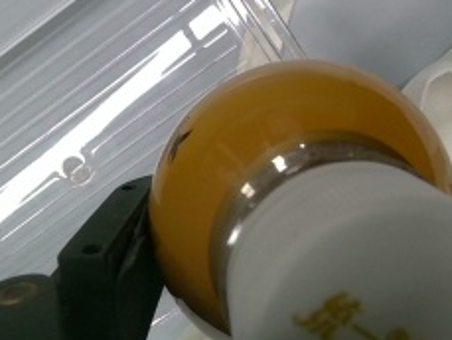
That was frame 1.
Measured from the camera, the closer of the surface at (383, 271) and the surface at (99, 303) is the surface at (383, 271).
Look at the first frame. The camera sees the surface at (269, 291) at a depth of 2 inches.
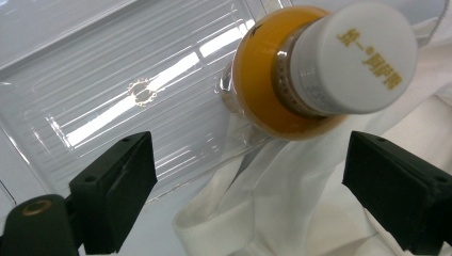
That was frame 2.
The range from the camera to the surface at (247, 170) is 7 inches.
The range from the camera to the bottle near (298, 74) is 3 inches.
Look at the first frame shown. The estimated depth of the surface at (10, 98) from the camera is 10 inches.
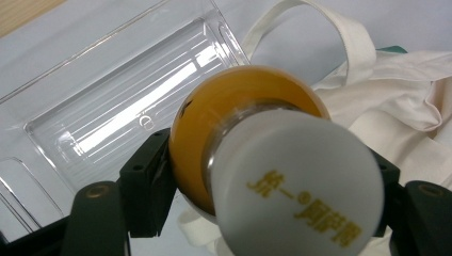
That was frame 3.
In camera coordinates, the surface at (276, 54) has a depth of 11 inches.
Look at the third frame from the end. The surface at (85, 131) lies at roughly 10 inches from the camera.
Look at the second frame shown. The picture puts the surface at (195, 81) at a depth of 9 inches.
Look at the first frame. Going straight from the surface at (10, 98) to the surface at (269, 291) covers 9 inches.
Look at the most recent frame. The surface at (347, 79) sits 8 inches from the camera.
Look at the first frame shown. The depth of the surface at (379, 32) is 10 inches.
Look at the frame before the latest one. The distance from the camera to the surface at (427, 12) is 9 inches.
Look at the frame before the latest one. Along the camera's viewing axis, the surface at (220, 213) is 5 inches out.
